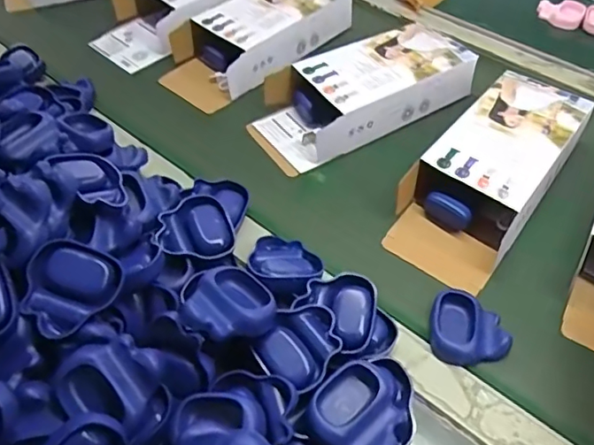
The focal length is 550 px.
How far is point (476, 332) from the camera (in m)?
0.423
